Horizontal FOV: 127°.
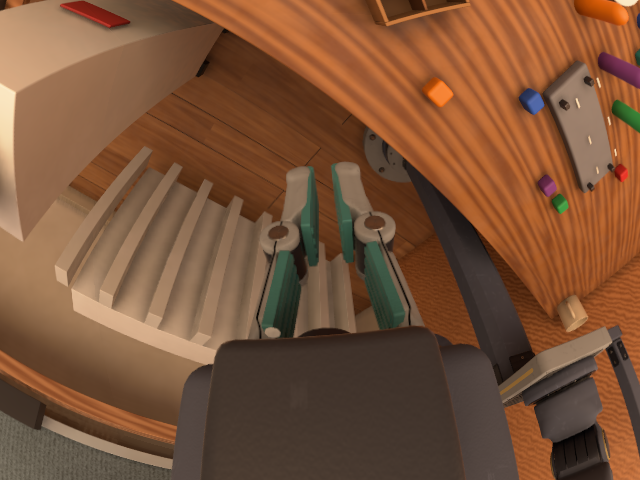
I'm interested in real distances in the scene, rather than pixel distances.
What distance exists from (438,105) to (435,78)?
32 millimetres

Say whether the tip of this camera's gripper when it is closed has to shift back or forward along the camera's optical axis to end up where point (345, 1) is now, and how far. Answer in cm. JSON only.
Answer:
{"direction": "forward", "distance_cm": 8.8}

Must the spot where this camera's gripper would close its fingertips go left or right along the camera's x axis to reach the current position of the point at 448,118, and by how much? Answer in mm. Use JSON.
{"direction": "right", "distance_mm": 159}

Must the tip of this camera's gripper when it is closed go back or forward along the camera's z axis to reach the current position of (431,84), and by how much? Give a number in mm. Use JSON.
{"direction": "forward", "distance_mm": 140}

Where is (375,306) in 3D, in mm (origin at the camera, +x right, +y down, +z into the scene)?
(19, 23, 97)

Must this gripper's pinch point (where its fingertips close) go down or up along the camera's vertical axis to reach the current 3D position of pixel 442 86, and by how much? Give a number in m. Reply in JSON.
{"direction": "up", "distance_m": 0.150}

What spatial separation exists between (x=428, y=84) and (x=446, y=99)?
2.7 cm

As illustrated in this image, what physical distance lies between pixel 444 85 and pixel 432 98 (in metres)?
0.021

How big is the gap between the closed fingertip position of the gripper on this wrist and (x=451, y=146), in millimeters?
293

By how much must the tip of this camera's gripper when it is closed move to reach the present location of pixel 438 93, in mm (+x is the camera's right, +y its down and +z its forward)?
(128, -143, 137)

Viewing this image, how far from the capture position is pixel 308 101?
0.972 metres

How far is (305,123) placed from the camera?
3.394 ft

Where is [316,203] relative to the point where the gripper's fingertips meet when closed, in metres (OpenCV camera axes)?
(-0.004, 0.001, 0.002)

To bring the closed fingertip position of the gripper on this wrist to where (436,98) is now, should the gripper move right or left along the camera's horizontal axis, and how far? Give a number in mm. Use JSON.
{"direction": "right", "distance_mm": 126}

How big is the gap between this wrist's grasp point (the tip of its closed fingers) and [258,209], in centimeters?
122.4

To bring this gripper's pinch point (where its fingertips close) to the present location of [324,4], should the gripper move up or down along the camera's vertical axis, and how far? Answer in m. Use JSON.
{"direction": "up", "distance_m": 0.221}

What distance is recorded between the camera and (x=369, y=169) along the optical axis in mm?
1187

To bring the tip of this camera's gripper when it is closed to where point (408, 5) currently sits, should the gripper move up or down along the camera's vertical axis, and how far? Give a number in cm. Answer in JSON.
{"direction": "up", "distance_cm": 22.5}

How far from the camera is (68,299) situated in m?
0.903

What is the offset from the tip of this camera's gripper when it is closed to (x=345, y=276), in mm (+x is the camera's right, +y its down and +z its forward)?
(110, 180, 1138)
